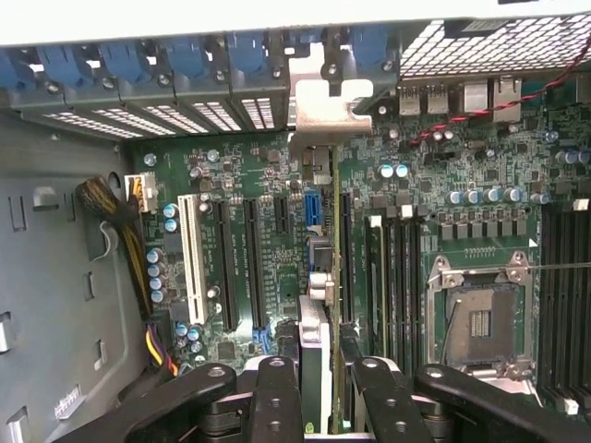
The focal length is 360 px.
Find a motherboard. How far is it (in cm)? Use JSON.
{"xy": [444, 216], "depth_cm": 24.8}
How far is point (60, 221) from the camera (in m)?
0.17
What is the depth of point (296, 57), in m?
0.13
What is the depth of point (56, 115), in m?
0.14
